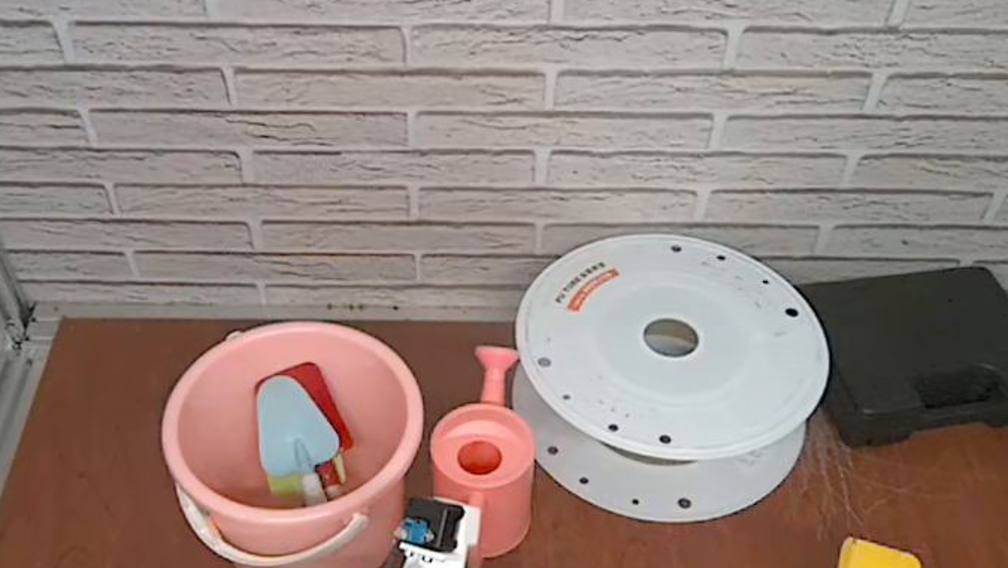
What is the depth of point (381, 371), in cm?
94.6
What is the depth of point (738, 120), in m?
1.075
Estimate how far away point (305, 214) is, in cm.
116.8
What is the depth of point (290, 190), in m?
1.129
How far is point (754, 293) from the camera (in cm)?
111.9
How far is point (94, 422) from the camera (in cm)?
115.1
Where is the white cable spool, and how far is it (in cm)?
(659, 380), 104.2 cm
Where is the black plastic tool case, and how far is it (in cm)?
(919, 349), 111.0 cm
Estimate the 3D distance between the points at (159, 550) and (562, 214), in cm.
54.3
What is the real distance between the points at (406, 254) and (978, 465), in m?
0.643
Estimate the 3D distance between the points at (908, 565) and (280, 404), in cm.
55.9
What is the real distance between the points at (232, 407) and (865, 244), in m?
0.709
